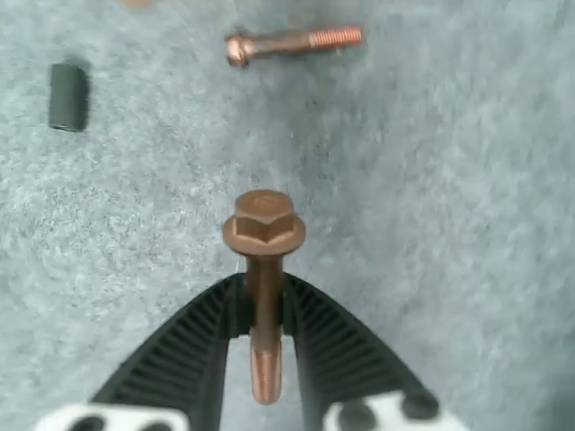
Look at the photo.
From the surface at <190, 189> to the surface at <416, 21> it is 0.134 m.
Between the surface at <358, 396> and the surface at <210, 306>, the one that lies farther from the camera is the surface at <210, 306>.
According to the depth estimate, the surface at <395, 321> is 0.224 m from the camera.
